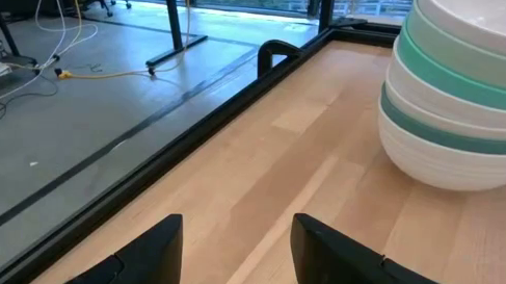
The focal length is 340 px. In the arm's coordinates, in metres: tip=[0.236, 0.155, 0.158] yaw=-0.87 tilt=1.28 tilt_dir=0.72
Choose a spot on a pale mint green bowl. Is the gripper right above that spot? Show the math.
Pale mint green bowl: at (490, 96)
Spot straight below the gripper: below the picture
Offset right in the picture ≈ 0.196 m
Offset up in the picture ≈ 0.155 m
Picture right, in the arm's axes = (cos(yaw), sin(yaw)) = (cos(-0.87), sin(-0.87)) = (0.645, -0.764)
Picture up, in the arm's axes = (-sin(yaw), cos(yaw)) = (0.764, 0.645)
Move = offset right * picture right + offset up * picture up = 0.196 * (0.645, -0.764) + 0.155 * (0.764, 0.645) = (0.245, -0.050) m
Target = tip + move = (0.236, 0.155) + (0.245, -0.050) = (0.481, 0.105) m
Distance to move = sqrt(0.245^2 + (-0.050)^2) = 0.250 m
Lined up (within 0.02 m)? 0.250 >= 0.02, so no
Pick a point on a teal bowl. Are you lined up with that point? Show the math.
Teal bowl: at (451, 140)
Spot straight below the gripper: below the picture
Offset right in the picture ≈ 0.191 m
Offset up in the picture ≈ 0.167 m
Picture right, in the arm's axes = (cos(yaw), sin(yaw)) = (cos(-0.87), sin(-0.87)) = (0.645, -0.764)
Picture up, in the arm's axes = (-sin(yaw), cos(yaw)) = (0.764, 0.645)
Move = offset right * picture right + offset up * picture up = 0.191 * (0.645, -0.764) + 0.167 * (0.764, 0.645) = (0.251, -0.038) m
Target = tip + move = (0.236, 0.155) + (0.251, -0.038) = (0.487, 0.117) m
Distance to move = sqrt(0.251^2 + (-0.038)^2) = 0.254 m
Lined up (within 0.02 m)? 0.254 >= 0.02, so no
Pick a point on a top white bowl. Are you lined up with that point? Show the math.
Top white bowl: at (483, 10)
Spot straight below the gripper: below the picture
Offset right in the picture ≈ 0.231 m
Offset up in the picture ≈ 0.242 m
Picture right, in the arm's axes = (cos(yaw), sin(yaw)) = (cos(-0.87), sin(-0.87)) = (0.645, -0.764)
Picture up, in the arm's axes = (-sin(yaw), cos(yaw)) = (0.764, 0.645)
Move = offset right * picture right + offset up * picture up = 0.231 * (0.645, -0.764) + 0.242 * (0.764, 0.645) = (0.334, -0.020) m
Target = tip + move = (0.236, 0.155) + (0.334, -0.020) = (0.570, 0.135) m
Distance to move = sqrt(0.334^2 + (-0.020)^2) = 0.335 m
Lined up (within 0.02 m)? 0.335 >= 0.02, so no
